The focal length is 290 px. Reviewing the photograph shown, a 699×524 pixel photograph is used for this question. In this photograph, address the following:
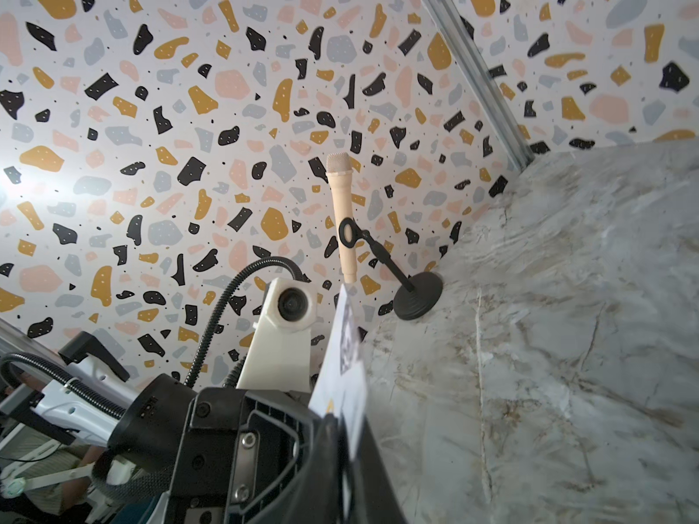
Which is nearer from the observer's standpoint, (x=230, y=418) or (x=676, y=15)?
(x=230, y=418)

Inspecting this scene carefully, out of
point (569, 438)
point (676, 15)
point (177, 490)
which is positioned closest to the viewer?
point (177, 490)

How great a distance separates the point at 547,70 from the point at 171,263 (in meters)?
0.815

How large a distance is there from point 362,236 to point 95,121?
0.530 metres

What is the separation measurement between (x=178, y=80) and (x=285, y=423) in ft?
2.076

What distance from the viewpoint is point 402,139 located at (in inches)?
26.36

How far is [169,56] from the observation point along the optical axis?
538mm

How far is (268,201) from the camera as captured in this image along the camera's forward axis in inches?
24.73

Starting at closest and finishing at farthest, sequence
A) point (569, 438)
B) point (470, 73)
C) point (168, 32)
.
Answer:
1. point (569, 438)
2. point (168, 32)
3. point (470, 73)

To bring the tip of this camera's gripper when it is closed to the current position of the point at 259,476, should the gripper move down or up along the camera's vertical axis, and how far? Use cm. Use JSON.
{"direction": "down", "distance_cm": 4.5}

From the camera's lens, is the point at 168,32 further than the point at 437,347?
Yes

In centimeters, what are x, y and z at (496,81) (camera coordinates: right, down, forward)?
(32.7, -37.4, 65.5)

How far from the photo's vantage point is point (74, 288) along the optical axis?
569 millimetres

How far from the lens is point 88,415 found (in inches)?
10.65

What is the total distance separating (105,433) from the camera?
0.266 m

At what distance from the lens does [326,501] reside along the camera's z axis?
0.204 feet

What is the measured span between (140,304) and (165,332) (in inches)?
2.91

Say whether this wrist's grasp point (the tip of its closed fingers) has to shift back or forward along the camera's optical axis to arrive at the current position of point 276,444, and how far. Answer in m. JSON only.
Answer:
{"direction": "forward", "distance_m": 0.053}

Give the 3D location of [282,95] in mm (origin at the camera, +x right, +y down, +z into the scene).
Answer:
(-138, -316, 595)

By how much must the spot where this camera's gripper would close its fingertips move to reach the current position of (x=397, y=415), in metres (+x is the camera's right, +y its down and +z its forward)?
(0.075, 0.171, 0.362)

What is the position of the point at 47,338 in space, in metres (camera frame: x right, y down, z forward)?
(-0.600, 0.142, 0.574)

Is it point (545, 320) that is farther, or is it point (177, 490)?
point (545, 320)

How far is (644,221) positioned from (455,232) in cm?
37.2

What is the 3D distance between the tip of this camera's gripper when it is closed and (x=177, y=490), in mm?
109

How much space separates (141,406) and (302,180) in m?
0.503

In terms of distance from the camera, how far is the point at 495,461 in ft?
1.070

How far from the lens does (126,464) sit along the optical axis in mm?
195
